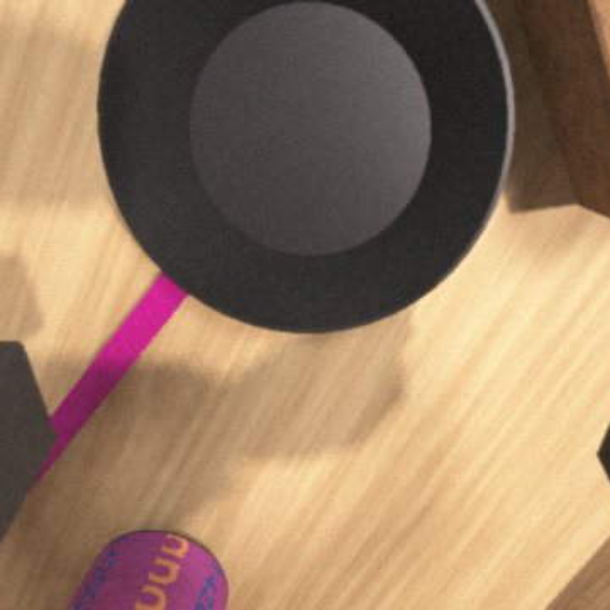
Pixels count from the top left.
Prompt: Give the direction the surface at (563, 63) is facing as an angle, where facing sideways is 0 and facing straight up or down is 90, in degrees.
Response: 0°

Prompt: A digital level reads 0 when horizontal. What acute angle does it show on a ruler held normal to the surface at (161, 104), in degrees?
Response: 38°

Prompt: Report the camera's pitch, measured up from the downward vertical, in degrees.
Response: 20°

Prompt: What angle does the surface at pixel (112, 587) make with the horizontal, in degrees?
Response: 90°

